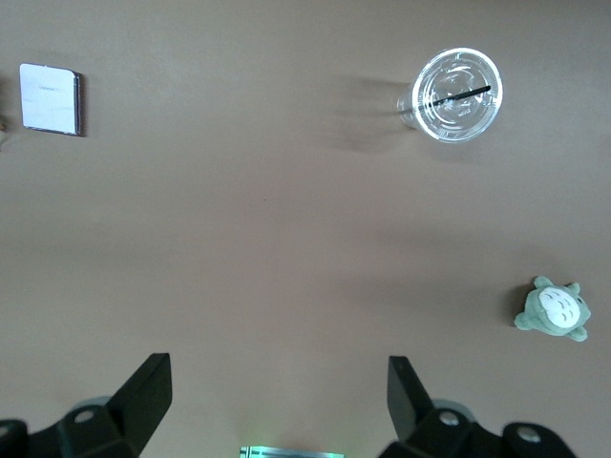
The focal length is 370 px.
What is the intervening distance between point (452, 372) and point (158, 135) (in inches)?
24.60

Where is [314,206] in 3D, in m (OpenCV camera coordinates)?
(0.010, -0.037, 0.569)

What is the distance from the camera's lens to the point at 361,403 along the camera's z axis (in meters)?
0.663

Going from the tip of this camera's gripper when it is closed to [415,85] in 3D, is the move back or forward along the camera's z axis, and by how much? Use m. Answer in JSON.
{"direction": "forward", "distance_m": 0.238}

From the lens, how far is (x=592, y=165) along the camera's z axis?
561 mm

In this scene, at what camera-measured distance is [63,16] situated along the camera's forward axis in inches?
19.52

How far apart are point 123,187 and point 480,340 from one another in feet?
2.085

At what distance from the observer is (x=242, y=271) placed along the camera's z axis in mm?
593

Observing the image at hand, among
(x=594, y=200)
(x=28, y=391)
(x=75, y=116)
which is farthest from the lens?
(x=28, y=391)

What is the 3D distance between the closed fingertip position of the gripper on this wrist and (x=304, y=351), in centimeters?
49.2

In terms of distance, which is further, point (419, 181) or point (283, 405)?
point (283, 405)

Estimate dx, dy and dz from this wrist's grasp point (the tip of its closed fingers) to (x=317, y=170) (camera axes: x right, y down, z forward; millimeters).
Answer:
(25, -150, 391)

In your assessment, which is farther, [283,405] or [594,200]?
[283,405]

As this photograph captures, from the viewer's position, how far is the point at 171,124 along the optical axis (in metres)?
0.533

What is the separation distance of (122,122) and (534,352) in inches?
30.31

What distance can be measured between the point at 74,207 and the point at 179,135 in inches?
7.86

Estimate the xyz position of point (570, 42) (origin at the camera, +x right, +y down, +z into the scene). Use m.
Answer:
(0.370, -0.265, 0.516)

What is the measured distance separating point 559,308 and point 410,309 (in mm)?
220

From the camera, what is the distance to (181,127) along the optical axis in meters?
0.535

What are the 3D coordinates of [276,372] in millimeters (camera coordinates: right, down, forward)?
(-55, 248, 643)

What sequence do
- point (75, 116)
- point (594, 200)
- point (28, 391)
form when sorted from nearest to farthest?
point (75, 116)
point (594, 200)
point (28, 391)

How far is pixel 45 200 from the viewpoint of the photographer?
21.98 inches

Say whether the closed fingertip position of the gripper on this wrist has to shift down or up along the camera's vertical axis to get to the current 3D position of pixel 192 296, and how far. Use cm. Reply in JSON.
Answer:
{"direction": "down", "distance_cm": 4.8}

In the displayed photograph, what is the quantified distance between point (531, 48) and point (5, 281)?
2.875 ft

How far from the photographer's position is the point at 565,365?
0.650m

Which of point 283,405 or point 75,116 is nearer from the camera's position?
point 75,116

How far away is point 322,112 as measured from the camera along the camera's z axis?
21.01 inches
